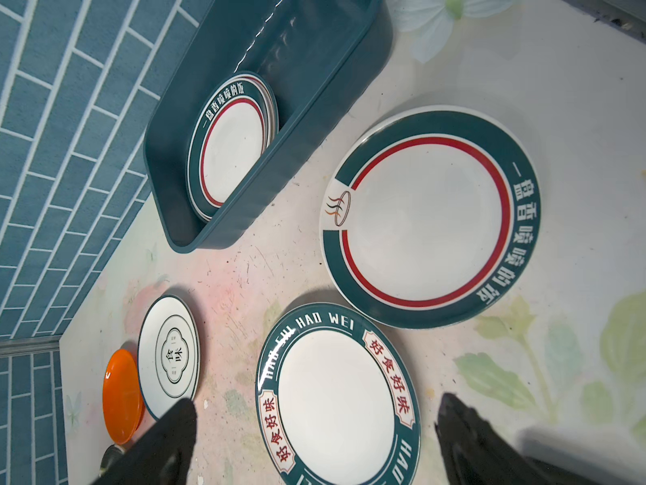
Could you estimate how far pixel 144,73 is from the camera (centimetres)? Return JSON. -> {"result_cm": 42.4}
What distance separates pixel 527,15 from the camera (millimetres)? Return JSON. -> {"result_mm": 233}
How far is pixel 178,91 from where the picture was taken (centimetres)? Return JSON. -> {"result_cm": 41.1}
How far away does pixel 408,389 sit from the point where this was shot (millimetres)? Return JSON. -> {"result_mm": 223}
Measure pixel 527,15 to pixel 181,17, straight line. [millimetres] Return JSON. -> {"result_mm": 426}
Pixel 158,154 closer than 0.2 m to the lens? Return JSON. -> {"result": false}
